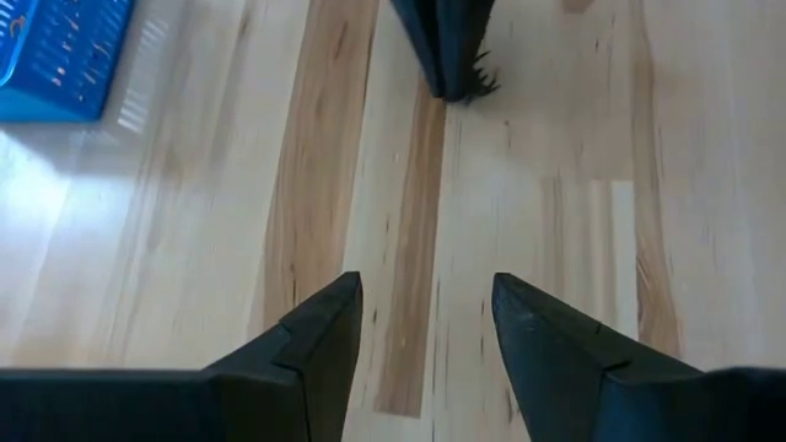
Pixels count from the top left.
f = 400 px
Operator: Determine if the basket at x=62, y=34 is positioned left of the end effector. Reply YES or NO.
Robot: YES.
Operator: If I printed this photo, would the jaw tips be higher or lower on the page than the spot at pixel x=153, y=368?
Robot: Higher.
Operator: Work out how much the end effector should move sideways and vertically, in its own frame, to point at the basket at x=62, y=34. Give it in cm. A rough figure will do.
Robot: 19 centimeters to the left, 8 centimeters up.
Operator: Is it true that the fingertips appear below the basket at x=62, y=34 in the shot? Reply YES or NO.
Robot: YES.
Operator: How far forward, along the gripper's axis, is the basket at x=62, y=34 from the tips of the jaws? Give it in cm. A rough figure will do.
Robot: ~14 centimeters.
